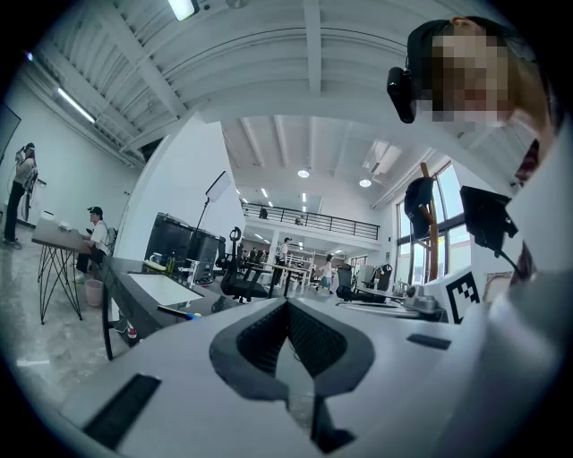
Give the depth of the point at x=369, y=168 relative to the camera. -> Approximately 4.64 m.
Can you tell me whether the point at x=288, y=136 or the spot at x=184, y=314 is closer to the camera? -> The spot at x=184, y=314.
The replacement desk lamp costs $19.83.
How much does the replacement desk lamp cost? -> The replacement desk lamp costs $19.83.
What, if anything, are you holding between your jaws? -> Nothing
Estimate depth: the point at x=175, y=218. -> Approximately 1.54 m.
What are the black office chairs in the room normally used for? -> They are normally used for sitting on while working at a desk.
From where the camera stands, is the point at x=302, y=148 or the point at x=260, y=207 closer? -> The point at x=302, y=148.
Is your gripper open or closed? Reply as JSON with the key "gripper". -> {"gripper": "closed"}
